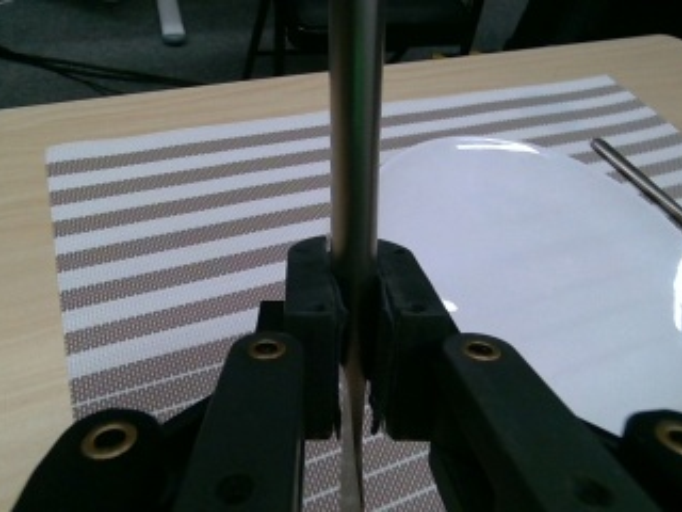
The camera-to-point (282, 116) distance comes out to 31cm.
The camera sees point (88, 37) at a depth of 141cm.
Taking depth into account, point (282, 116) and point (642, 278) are 24cm apart.
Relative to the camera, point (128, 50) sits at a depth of 140cm.
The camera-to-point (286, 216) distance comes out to 26cm.
